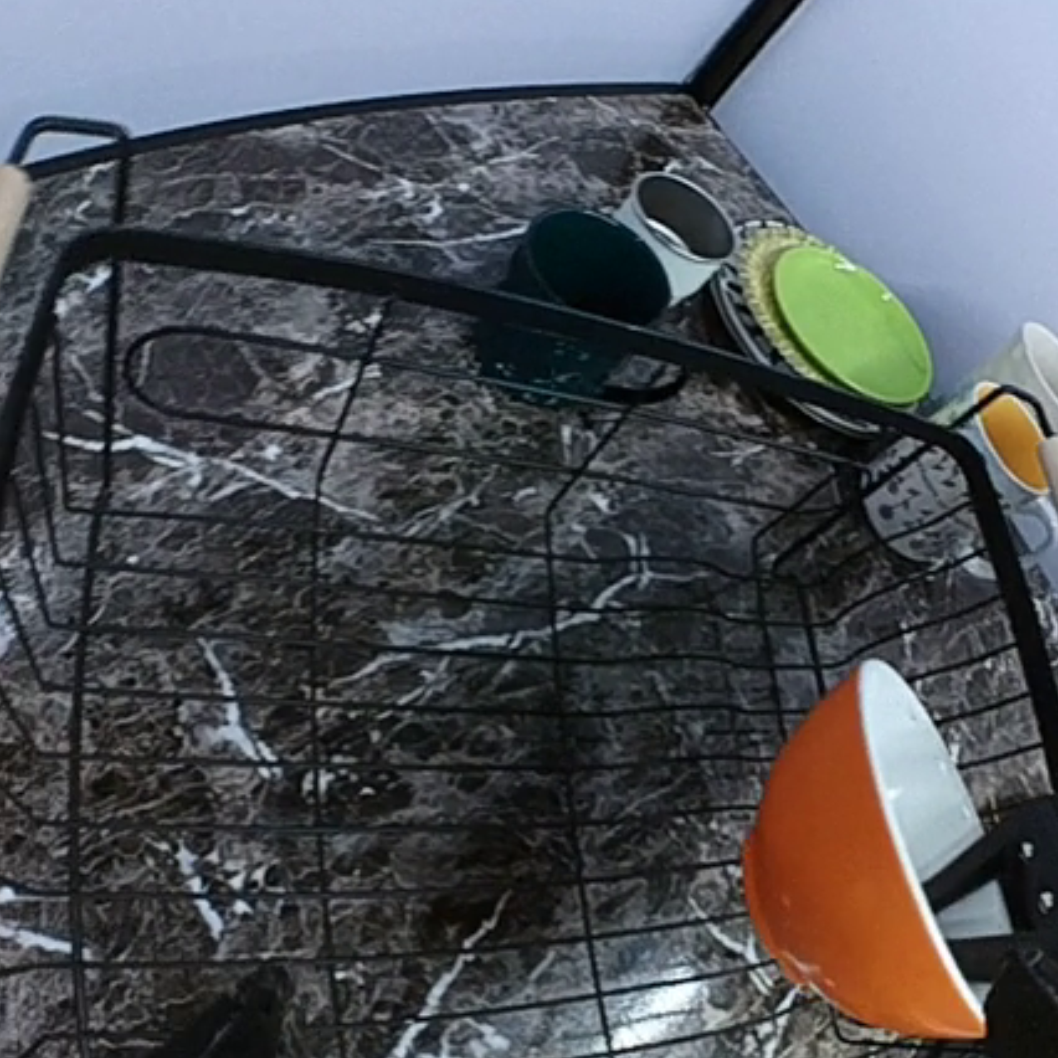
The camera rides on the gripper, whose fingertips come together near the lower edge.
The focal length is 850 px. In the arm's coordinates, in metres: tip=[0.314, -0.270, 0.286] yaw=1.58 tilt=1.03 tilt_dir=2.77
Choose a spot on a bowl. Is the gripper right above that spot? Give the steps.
Bowl: at (863, 815)
Spot straight below the gripper: (294, 982)
Error right in the image ≈ 0.091 m
Error up in the image ≈ 0.042 m
Image right, in the arm's axes = (cos(yaw), sin(yaw)) = (cos(1.58), sin(1.58)) = (-0.009, 1.000)
Image up, in the arm's axes = (-sin(yaw), cos(yaw)) = (-1.000, -0.009)
Move = error right × image right + error up × image up = 0.091 × (-0.009, 1.000) + 0.042 × (-1.000, -0.009) = (-0.043, 0.091) m
New position = tip + move = (0.314, -0.270) + (-0.043, 0.091) = (0.271, -0.179) m
Length of the move = √((-0.043)² + 0.091²) = 0.101 m
Lined up (within 0.02 m)? 0.101 ≥ 0.02, so no
